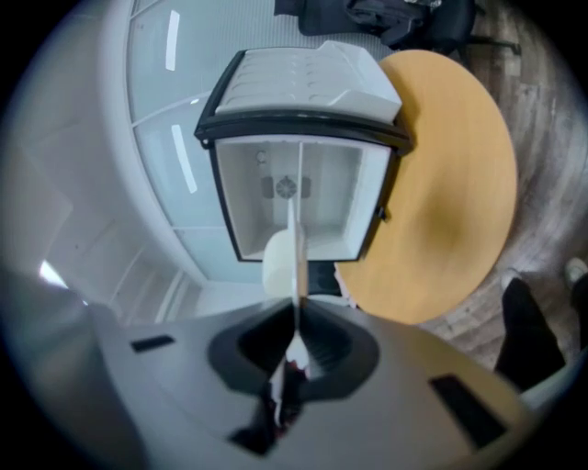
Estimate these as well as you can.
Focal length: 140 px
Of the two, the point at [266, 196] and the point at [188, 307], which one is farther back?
The point at [188, 307], I'd say.
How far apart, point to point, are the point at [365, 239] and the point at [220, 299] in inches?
Approximately 88.4 inches.
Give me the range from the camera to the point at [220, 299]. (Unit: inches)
Close to 73.3 inches.
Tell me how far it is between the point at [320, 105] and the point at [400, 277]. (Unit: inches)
~16.9 inches
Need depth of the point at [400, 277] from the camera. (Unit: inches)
Close to 11.8 inches.
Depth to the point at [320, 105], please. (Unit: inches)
The camera is 7.8 inches from the point at [320, 105].
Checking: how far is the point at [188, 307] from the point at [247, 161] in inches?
roughly 99.7 inches
